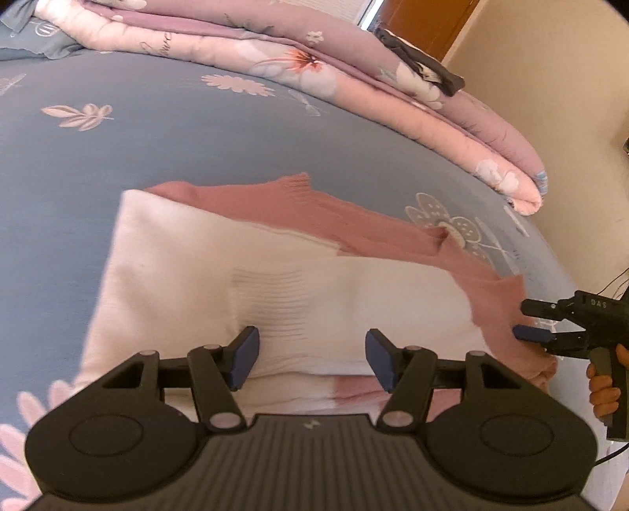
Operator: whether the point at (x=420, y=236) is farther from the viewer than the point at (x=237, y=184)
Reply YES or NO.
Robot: YES
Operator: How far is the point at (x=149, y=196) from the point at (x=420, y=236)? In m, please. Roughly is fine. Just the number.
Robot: 0.29
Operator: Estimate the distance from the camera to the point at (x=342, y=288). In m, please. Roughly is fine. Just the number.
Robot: 0.21
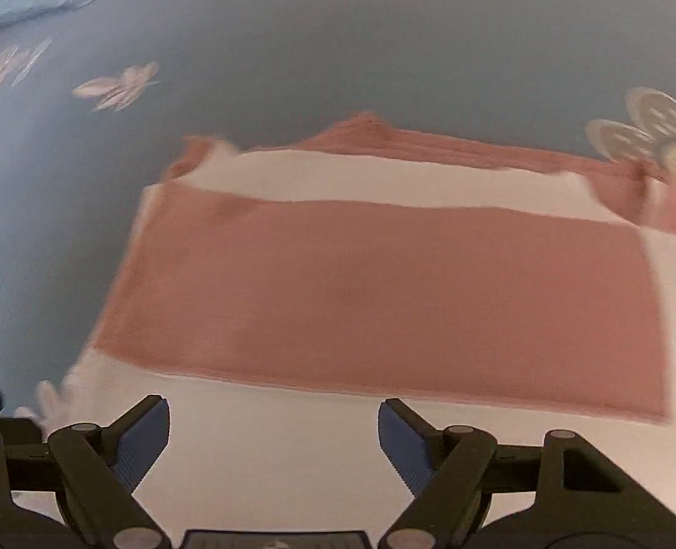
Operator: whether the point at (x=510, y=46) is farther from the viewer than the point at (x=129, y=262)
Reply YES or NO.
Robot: YES
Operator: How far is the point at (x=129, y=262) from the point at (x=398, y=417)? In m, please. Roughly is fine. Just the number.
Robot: 0.22
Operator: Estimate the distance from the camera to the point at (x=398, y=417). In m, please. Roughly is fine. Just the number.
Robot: 0.11
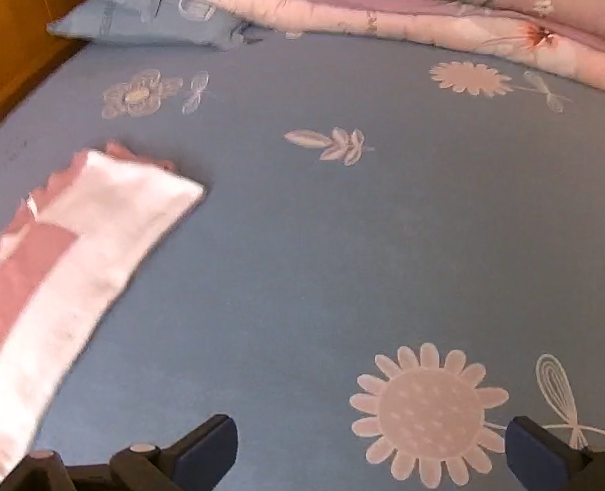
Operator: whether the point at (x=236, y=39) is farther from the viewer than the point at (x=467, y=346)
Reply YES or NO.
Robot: YES
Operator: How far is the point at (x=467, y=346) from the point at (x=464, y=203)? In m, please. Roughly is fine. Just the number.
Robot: 0.20
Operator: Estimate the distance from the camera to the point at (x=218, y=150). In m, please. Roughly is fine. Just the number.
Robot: 0.66
